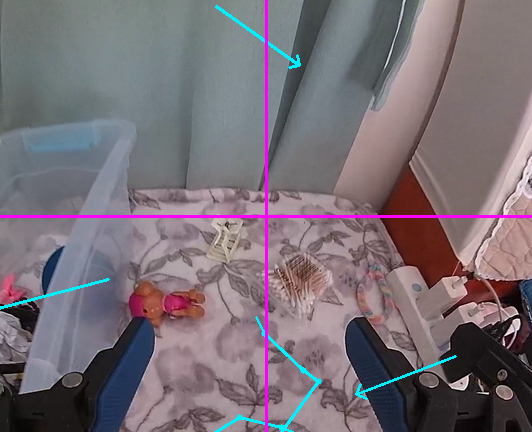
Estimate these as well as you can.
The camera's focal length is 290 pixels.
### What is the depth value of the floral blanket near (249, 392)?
From the lens, the floral blanket near (249, 392) is about 23.9 cm away.

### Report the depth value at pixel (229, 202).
The camera depth at pixel (229, 202) is 42.9 cm.

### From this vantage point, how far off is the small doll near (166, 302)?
The depth of the small doll near (166, 302) is 26.3 cm.

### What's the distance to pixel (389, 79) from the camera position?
The camera is separated from pixel (389, 79) by 26.6 cm.

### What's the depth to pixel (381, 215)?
The z-distance from the camera to pixel (381, 215) is 48.2 cm.

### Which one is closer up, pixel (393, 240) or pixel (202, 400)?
Of pixel (202, 400) and pixel (393, 240), the one nearer the lens is pixel (202, 400).

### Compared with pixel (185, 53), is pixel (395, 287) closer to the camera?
No

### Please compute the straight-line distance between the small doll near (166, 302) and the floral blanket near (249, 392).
The small doll near (166, 302) and the floral blanket near (249, 392) are 11.9 cm apart.

